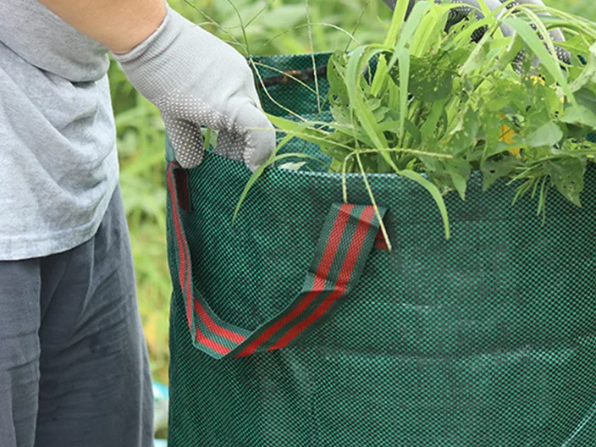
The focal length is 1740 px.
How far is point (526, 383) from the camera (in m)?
1.314
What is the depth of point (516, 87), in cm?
128.4
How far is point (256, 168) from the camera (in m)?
1.334
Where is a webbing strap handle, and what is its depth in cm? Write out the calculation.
Pixel: (305, 305)
Opposite edges: (186, 310), (372, 247)
Size in pixels = √((372 − 186)² + (310 − 247)²) = 196 px
True size ≈ 14.7 cm
Distance from the camera = focal length × true size / size in pixels = 1740 × 14.7 / 196 = 130.5 cm
